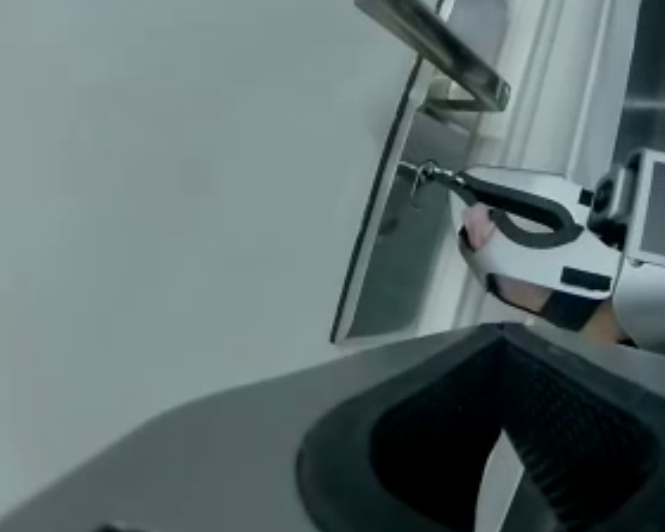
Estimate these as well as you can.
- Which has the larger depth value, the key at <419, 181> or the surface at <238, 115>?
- The key at <419, 181>
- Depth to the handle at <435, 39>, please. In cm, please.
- About 15.8 cm
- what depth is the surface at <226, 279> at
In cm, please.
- About 22.4 cm
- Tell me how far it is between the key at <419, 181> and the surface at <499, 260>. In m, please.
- About 0.101 m
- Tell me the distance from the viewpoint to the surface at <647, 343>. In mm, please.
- About 131 mm
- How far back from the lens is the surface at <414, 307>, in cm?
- About 29.8 cm
